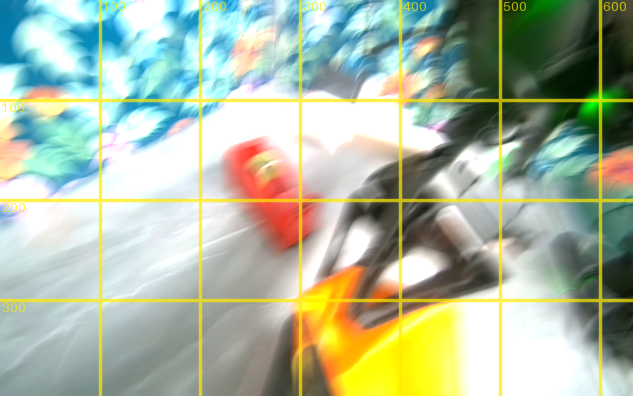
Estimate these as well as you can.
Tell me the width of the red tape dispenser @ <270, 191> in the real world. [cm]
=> 7.4 centimeters
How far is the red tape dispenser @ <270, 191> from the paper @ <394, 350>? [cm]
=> 21.6 centimeters
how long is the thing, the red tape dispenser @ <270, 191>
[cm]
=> 16.0 centimeters
